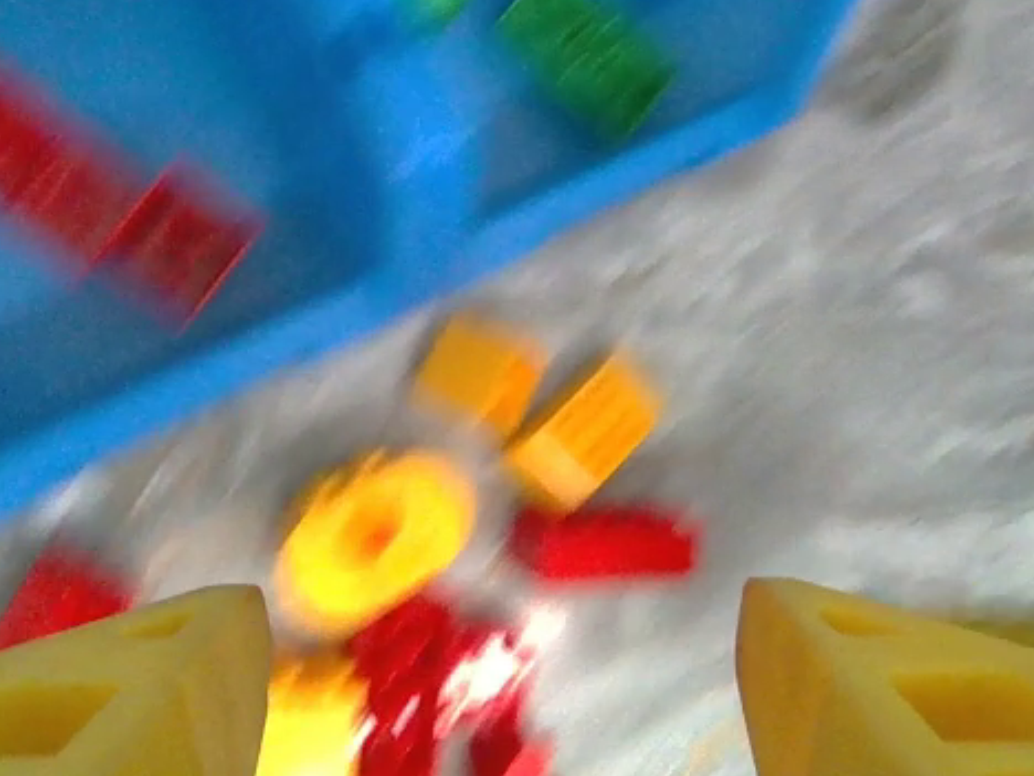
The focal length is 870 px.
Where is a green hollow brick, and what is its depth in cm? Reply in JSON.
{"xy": [588, 54], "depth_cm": 31.9}
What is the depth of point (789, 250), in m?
0.373
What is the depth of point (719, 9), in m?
0.304
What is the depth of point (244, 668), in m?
0.086
